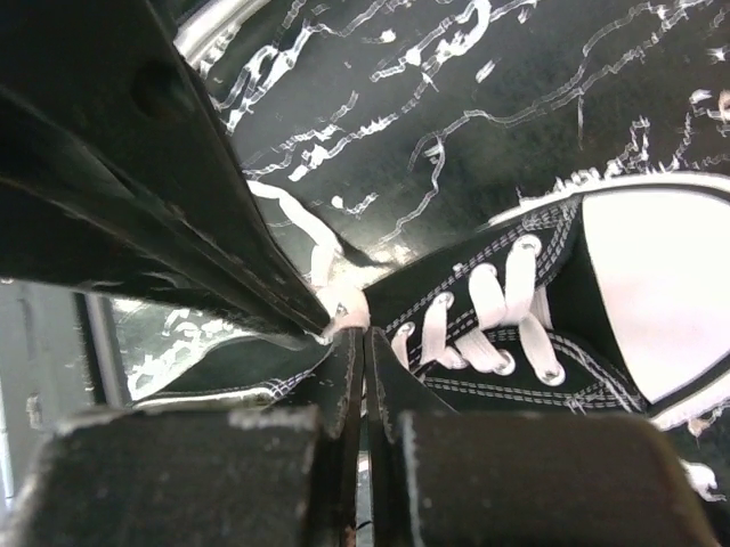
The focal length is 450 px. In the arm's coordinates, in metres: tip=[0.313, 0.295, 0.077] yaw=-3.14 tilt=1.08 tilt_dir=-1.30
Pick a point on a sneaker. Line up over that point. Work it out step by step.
Sneaker: pixel (584, 302)
Where the gripper would land: (364, 336)
Gap right in the image ≈ 0.067 m
Gap up in the image ≈ 0.010 m
Image right, in the arm's axes = (cos(yaw), sin(yaw)) = (cos(-3.14), sin(-3.14)) = (-1.000, -0.002)
Image up, in the arm's axes = (-sin(yaw), cos(yaw)) = (0.002, -1.000)
Move = gap right × image right + gap up × image up = 0.067 × (-1.000, -0.002) + 0.010 × (0.002, -1.000) = (-0.067, -0.010) m
Goal = tip + move = (0.313, 0.295) + (-0.067, -0.010) = (0.246, 0.285) m
Length of the move = √((-0.067)² + (-0.010)²) = 0.068 m
Lined up to begin with (within 0.02 m)? 0.068 ≥ 0.02, so no
